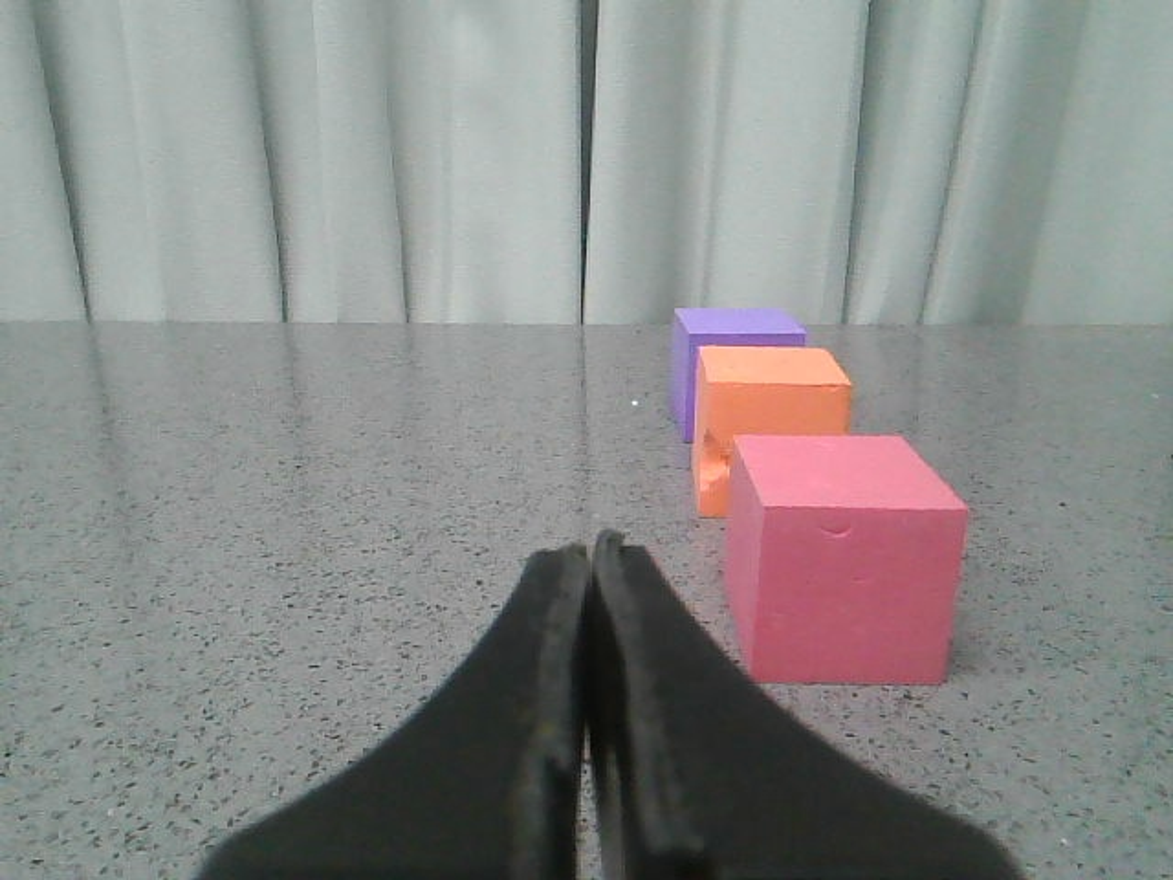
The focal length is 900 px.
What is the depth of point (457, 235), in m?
0.714
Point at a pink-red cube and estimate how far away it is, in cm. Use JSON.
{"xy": [845, 539], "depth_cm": 26.3}
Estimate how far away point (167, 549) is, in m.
0.360
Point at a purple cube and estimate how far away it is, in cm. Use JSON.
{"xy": [699, 329], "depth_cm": 46.4}
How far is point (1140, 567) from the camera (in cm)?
34.8
